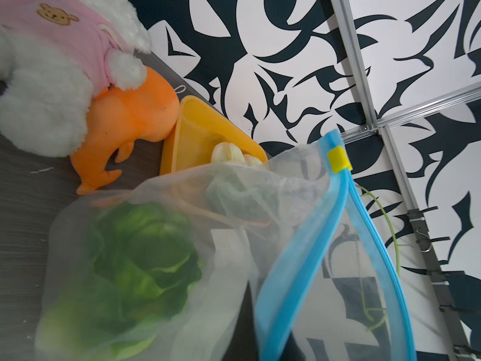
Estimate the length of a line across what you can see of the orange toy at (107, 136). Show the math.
True size ≈ 19.1 cm
Opposite edges: (73, 166), (169, 84)
Size in the image = √((169 − 73)² + (166 − 84)²) = 126 px
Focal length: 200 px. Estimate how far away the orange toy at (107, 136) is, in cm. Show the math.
Distance = focal length × true size ÷ size in the image = 200 × 19.1 ÷ 126 = 30.3 cm
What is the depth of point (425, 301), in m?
0.543
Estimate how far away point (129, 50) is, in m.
0.342
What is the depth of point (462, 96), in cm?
63.5
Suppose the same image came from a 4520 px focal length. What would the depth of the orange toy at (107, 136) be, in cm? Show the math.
Distance = focal length × true size ÷ size in the image = 4520 × 19.1 ÷ 126 = 685.2 cm
